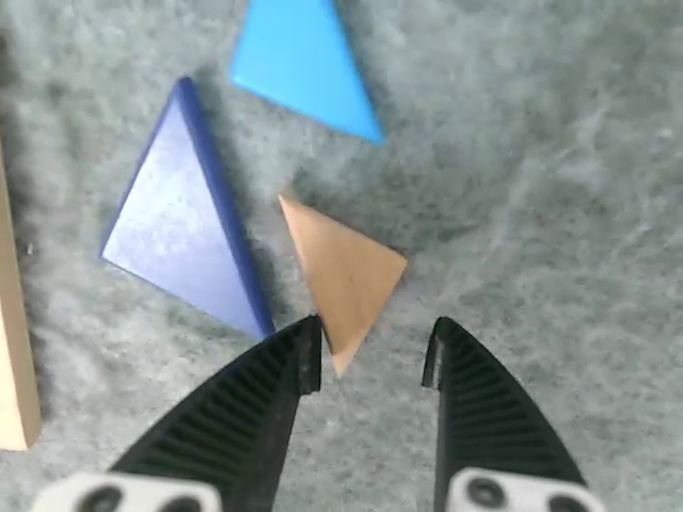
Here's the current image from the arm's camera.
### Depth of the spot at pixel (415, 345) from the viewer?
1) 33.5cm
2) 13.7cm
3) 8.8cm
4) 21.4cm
2

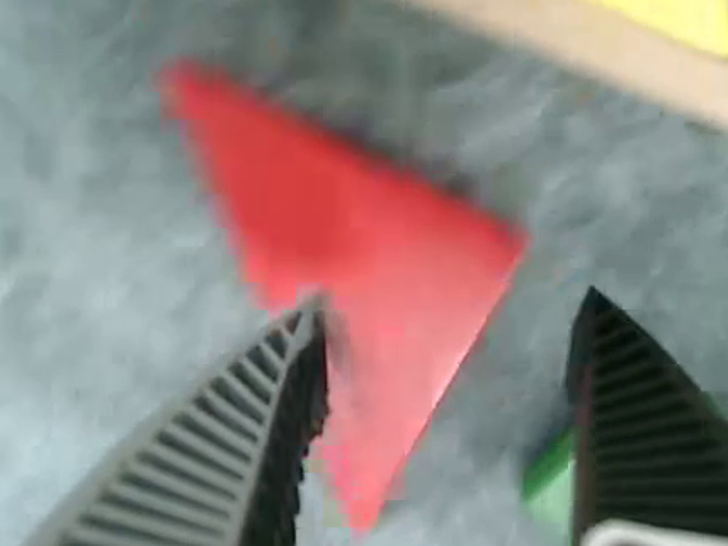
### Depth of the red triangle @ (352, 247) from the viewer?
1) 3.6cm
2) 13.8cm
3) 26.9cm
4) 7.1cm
2

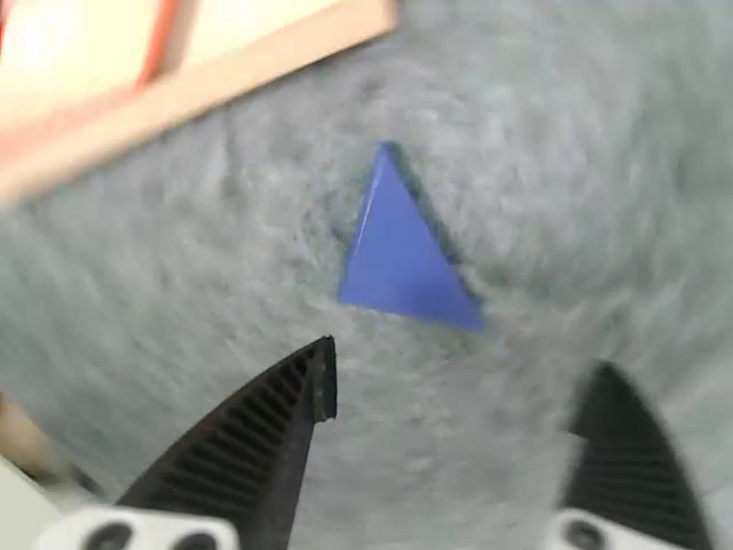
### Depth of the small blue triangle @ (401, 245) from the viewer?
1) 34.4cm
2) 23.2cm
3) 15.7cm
3

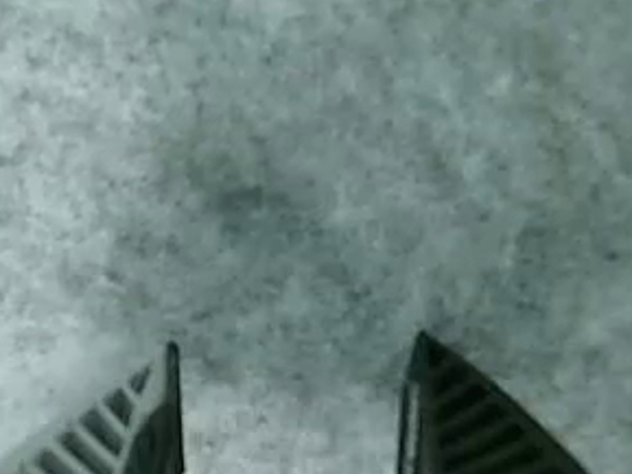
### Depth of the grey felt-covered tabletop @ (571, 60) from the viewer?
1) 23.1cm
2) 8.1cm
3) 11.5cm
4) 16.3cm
3

